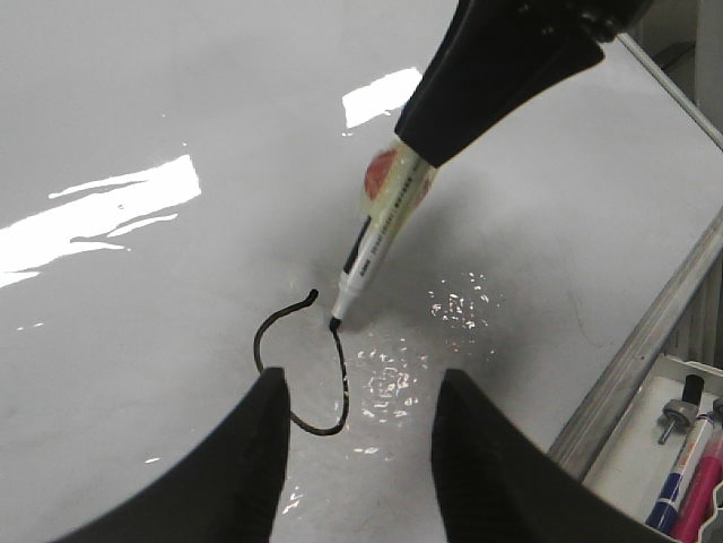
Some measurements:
**Question:** How long is a straight line from the fingertips to the tray @ (633, 468) (metres)? No need to be exact. Return JSON.
**Answer:** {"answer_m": 0.44}

**Question:** sideways move needed to align with the marker @ (379, 238) (metres)? No need to be exact. Return JSON. Count right as positive.
**Answer:** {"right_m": 0.01}

**Question:** How far should I advance the hand so its fingertips are level with the marker @ (379, 238) (metres)? No need to be exact. Return JSON.
**Answer:** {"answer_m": 0.13}

